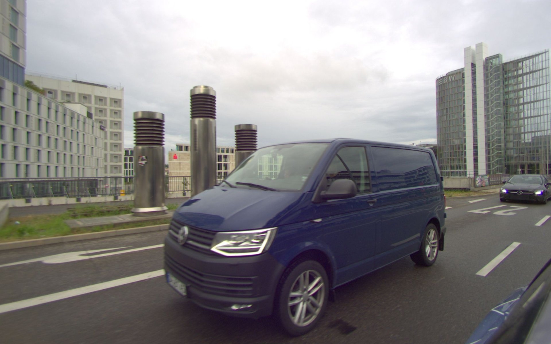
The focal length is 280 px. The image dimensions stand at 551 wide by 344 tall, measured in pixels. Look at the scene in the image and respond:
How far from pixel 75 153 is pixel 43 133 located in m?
13.8

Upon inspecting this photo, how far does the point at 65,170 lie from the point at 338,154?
7790cm

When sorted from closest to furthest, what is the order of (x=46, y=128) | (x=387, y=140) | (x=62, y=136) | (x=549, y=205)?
(x=387, y=140)
(x=549, y=205)
(x=46, y=128)
(x=62, y=136)

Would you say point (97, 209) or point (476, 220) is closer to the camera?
point (476, 220)

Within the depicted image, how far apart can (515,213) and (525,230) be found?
11.5 ft

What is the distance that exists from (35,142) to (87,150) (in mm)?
23516

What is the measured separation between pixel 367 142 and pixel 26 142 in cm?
6536

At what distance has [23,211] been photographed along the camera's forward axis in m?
11.6

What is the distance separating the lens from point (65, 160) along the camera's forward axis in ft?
213

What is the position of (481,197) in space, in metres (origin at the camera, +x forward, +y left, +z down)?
(15.78, -11.62, 1.56)

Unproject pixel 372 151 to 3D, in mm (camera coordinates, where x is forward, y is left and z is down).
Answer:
(3692, -1308, -215)

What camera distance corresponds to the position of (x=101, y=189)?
15869mm

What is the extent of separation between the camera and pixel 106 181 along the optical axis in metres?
15.9

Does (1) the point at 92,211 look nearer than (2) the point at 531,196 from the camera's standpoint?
Yes

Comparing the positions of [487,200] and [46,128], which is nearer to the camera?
[487,200]

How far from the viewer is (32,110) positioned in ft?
173

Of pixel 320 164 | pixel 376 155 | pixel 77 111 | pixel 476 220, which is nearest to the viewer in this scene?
pixel 320 164

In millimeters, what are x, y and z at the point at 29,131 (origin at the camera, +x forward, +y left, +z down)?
(52121, 44314, -6519)

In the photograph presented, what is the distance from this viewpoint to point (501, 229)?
24.2ft

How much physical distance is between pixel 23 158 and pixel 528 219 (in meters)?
66.0

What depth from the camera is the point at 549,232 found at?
6.98 metres

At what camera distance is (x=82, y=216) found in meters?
8.99

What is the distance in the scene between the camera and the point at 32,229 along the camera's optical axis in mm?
6688
